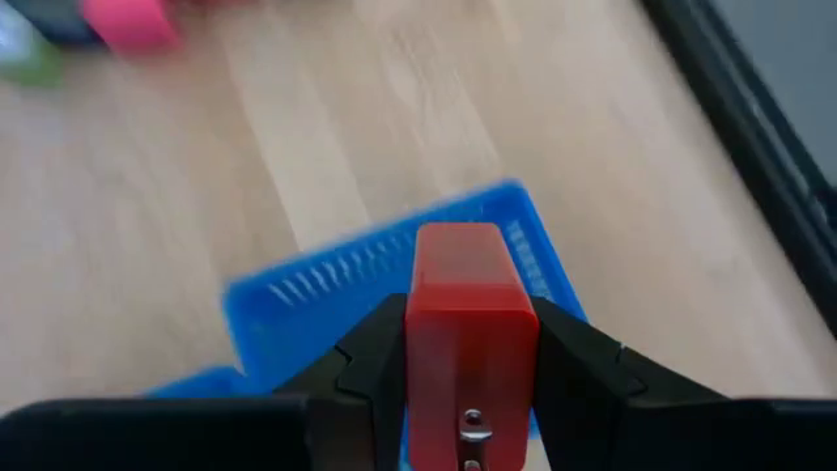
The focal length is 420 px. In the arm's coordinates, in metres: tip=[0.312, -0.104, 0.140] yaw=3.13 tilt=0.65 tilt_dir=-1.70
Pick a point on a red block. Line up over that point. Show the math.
Red block: at (467, 304)
Where the gripper would land: (461, 309)
Gap right in the image ≈ -0.003 m
Gap up in the image ≈ -0.002 m
Image right, in the arm's axes = (cos(yaw), sin(yaw)) = (cos(3.13), sin(3.13)) = (-1.000, 0.012)
Image up, in the arm's axes = (-sin(yaw), cos(yaw)) = (-0.012, -1.000)
Move = gap right × image right + gap up × image up = -0.003 × (-1.000, 0.012) + (-0.002) × (-0.012, -1.000) = (0.003, 0.002) m
Target = tip + move = (0.312, -0.104) + (0.003, 0.002) = (0.315, -0.102) m
Distance to move = √(0.003² + 0.002²) = 0.004 m
Lined up already (within 0.02 m)? 0.004 < 0.02, so yes
